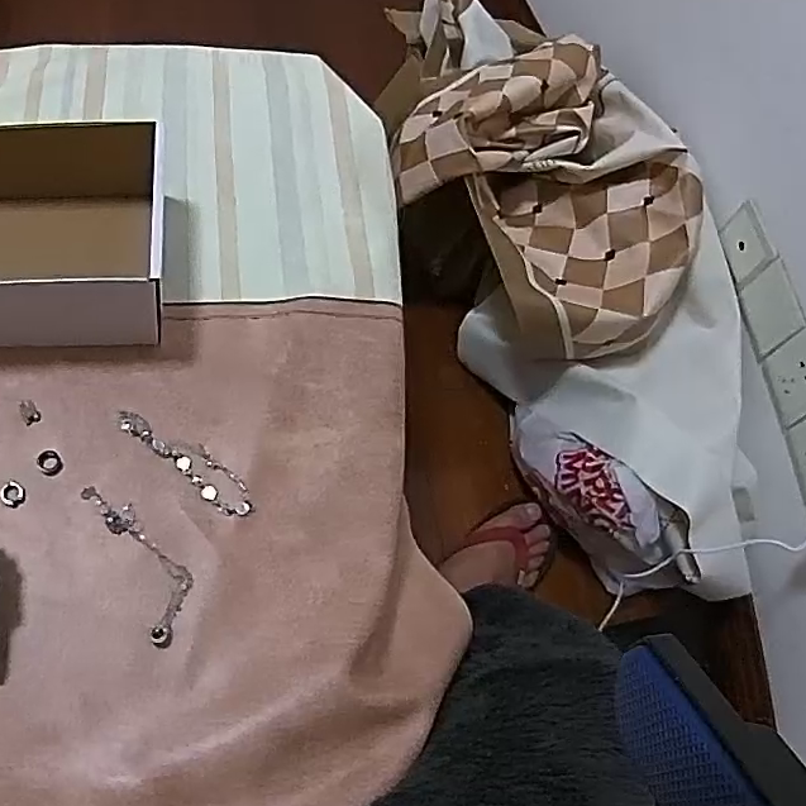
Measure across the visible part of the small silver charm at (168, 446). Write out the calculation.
Real size ≈ 9.3 cm
Edge pixels: (123, 411), (252, 511)
Apparent size = √((252 − 123)² + (511 − 411)²) = 163 px
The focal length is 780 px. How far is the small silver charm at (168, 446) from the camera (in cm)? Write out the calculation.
Distance from the camera = focal length × real size ÷ apparent size = 780 × 9.3 ÷ 163 = 44.5 cm
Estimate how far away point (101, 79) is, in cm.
54.7
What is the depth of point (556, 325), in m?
0.77
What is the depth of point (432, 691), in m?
0.40
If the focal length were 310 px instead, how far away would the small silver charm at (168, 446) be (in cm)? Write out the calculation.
Distance from the camera = focal length × real size ÷ apparent size = 310 × 9.3 ÷ 163 = 17.7 cm
